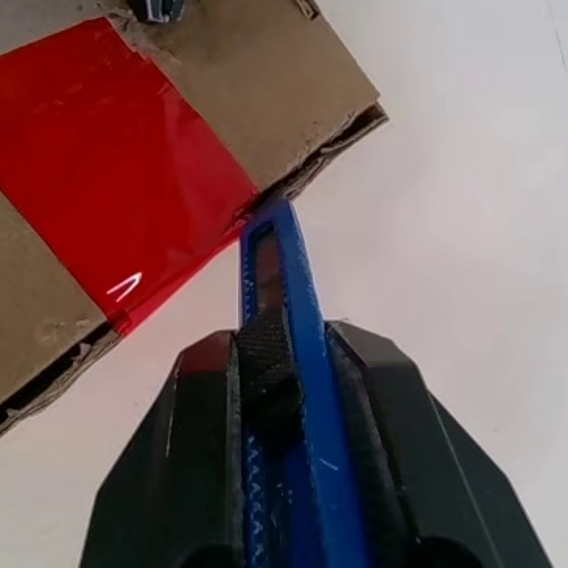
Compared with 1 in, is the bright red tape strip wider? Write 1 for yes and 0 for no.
1
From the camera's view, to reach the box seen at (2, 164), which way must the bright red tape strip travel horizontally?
left
